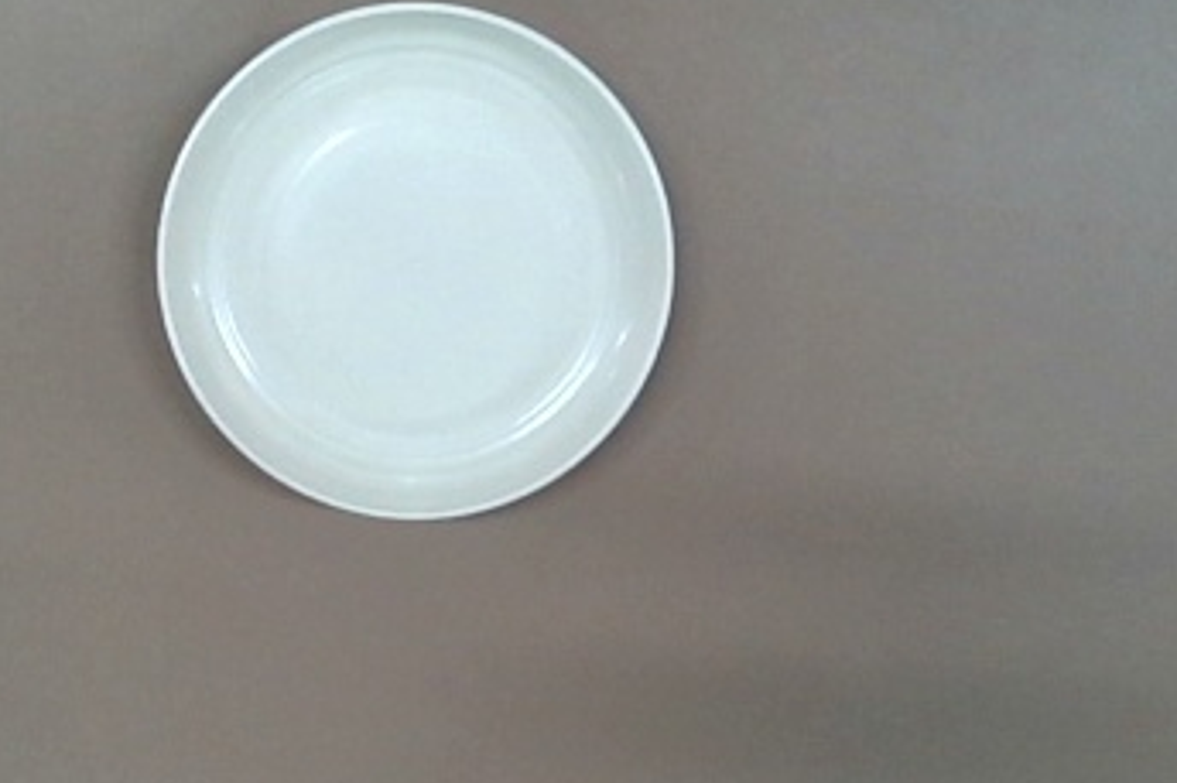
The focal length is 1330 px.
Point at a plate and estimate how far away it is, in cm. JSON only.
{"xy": [412, 223], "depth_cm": 52.6}
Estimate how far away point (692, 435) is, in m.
0.550
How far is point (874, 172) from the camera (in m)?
0.529
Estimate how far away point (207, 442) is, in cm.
54.7
